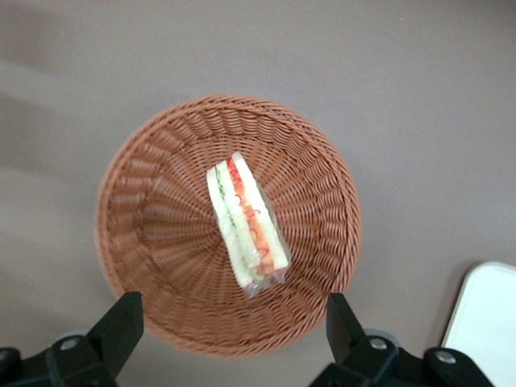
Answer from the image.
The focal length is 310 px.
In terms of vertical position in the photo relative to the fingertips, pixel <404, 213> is further up.
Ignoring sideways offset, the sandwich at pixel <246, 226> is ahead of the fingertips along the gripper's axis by 13 centimetres.
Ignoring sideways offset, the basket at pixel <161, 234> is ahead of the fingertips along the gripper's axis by 22 centimetres.
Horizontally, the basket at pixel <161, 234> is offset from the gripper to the left.
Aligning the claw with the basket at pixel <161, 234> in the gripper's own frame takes 11 centimetres to the left and 3 centimetres down.
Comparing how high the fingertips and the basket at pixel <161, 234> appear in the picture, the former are lower.
